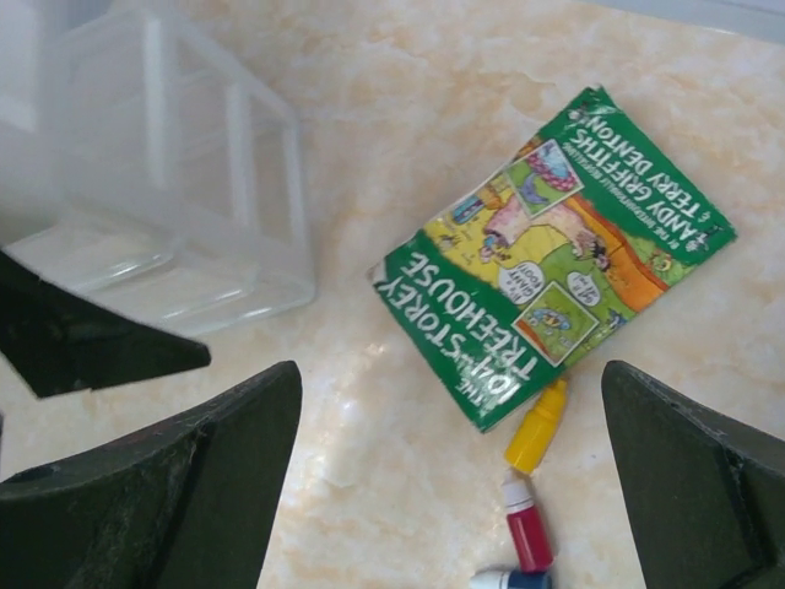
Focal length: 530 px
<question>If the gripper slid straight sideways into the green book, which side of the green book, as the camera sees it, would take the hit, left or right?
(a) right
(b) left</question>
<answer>(b) left</answer>
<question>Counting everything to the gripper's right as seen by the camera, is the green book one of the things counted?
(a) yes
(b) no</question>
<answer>(a) yes</answer>
